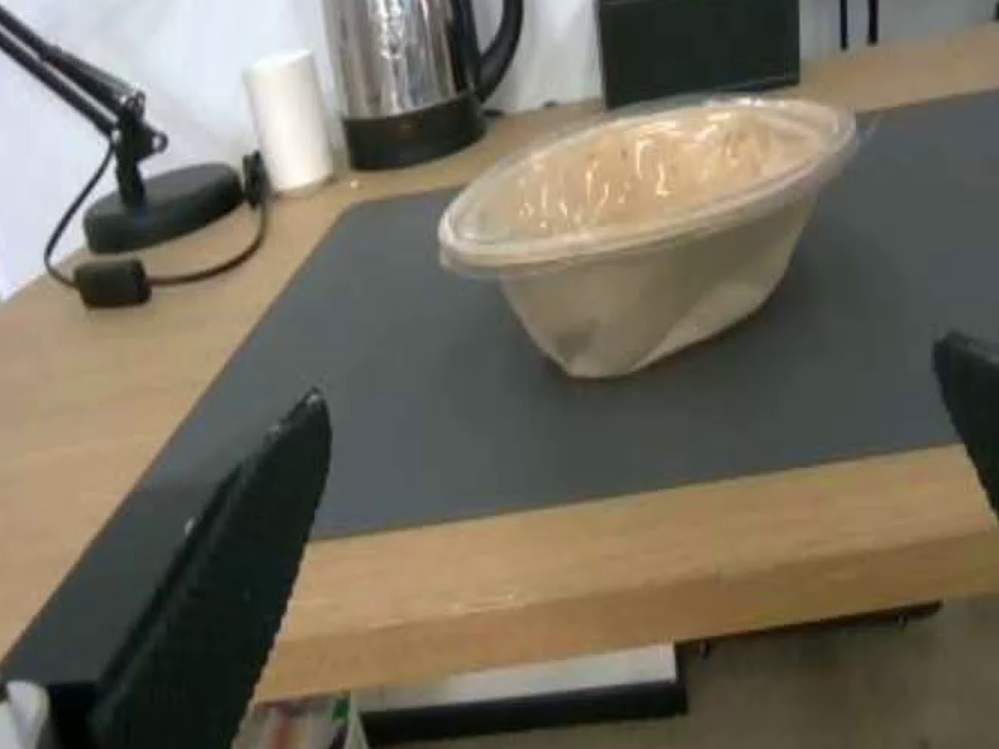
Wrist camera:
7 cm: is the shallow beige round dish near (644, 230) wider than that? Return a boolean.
true
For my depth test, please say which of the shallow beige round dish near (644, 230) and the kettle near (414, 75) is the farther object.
the kettle
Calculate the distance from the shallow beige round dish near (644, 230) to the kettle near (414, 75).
49.2 cm
